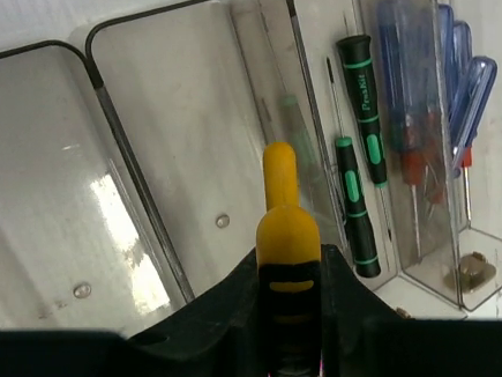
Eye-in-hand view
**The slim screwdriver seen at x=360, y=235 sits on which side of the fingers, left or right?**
Right.

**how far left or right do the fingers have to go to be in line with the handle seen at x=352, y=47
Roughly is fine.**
3 centimetres to the right.

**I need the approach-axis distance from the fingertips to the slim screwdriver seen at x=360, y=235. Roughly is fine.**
9 centimetres.

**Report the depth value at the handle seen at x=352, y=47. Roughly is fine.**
26 centimetres.

